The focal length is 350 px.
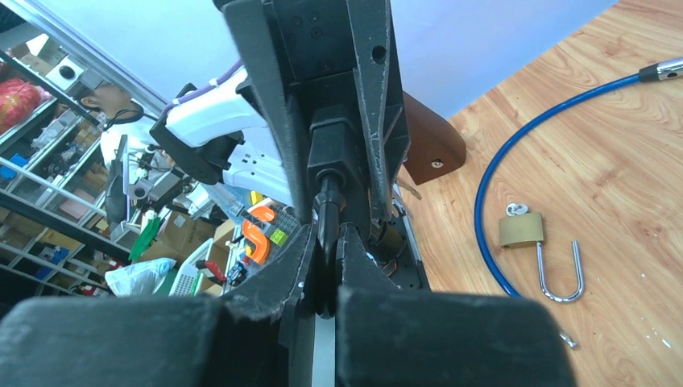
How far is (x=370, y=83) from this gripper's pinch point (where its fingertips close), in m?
0.077

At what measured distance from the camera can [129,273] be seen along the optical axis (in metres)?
2.639

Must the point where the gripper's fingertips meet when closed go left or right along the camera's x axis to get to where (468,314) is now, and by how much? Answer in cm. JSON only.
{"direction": "right", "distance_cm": 1.8}

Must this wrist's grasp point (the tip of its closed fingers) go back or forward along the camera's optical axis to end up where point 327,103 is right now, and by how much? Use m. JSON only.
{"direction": "forward", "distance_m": 0.054}

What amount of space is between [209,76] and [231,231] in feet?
1.999

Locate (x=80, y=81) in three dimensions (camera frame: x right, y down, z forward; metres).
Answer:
(-0.503, -0.214, 0.667)

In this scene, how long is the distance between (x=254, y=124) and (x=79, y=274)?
503.0 cm

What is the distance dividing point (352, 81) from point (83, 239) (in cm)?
476.8

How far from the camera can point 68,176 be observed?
375.9 cm

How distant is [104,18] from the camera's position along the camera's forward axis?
63.2 cm

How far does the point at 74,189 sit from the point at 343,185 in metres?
4.693

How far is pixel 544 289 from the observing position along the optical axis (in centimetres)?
42.1

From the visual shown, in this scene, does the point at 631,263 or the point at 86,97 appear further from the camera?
the point at 86,97

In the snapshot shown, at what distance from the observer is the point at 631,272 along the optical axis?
0.379m

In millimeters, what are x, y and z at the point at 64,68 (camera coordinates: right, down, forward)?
(-517, -231, 645)

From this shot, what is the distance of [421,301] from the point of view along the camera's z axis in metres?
0.034

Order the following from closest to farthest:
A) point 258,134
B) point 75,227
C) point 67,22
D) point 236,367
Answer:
point 236,367 < point 258,134 < point 67,22 < point 75,227

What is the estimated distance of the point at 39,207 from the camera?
11.884 feet

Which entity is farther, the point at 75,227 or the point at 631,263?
the point at 75,227

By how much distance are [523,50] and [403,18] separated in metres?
0.263

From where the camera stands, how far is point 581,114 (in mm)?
535

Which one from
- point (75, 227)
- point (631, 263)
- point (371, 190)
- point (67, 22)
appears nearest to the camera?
point (371, 190)

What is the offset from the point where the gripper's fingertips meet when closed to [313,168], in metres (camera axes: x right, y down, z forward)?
(-0.005, -0.028, 0.004)

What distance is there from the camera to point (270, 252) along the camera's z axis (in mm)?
871

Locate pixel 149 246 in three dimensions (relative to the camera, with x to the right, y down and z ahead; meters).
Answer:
(-1.605, 0.465, 2.923)

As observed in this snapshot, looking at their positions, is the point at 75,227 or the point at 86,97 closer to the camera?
the point at 86,97

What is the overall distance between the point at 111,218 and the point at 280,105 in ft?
2.102
